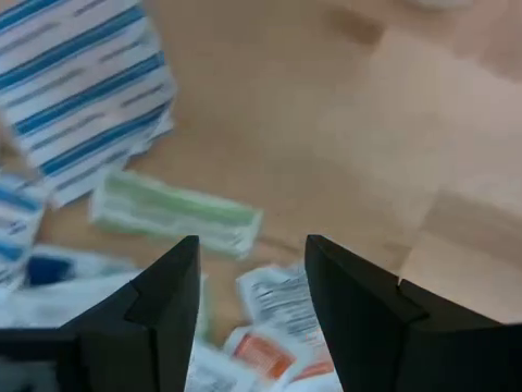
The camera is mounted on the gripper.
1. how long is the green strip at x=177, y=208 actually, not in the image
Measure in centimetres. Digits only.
6.3
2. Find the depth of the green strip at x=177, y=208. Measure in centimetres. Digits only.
13.4
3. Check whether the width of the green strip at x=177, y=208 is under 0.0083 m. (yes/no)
no
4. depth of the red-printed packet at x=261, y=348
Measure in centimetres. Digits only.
14.3
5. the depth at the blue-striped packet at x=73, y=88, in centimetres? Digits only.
12.4
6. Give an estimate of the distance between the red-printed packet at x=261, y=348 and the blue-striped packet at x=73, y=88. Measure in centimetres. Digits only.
12.2
